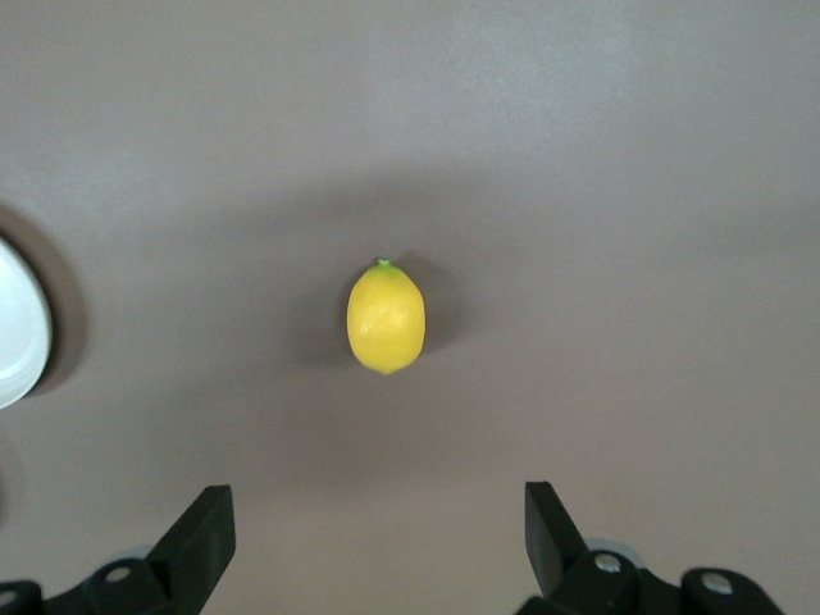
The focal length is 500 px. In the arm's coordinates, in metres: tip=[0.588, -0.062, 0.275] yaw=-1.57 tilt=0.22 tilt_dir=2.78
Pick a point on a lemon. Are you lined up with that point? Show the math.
Lemon: at (386, 306)
Where the gripper would land: (418, 292)
Error right in the image ≈ -0.023 m
Error up in the image ≈ -0.005 m
Image right, in the arm's axes = (cos(yaw), sin(yaw)) = (cos(-1.57), sin(-1.57)) = (0.001, -1.000)
Image up, in the arm's axes = (-sin(yaw), cos(yaw)) = (1.000, 0.001)
Move = error right × image right + error up × image up = -0.023 × (0.001, -1.000) + (-0.005) × (1.000, 0.001) = (-0.005, 0.023) m
New position = tip + move = (0.588, -0.062) + (-0.005, 0.023) = (0.583, -0.039) m
Length of the move = √((-0.005)² + 0.023²) = 0.024 m
Lined up (within 0.02 m)? 0.024 ≥ 0.02, so no
